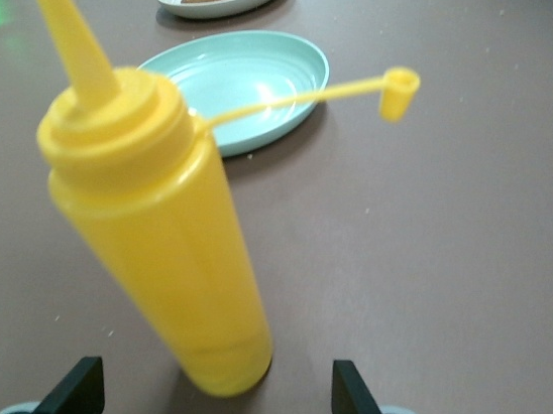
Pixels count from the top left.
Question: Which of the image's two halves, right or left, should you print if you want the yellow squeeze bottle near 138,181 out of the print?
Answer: right

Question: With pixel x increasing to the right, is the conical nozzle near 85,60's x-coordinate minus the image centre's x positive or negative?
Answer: negative

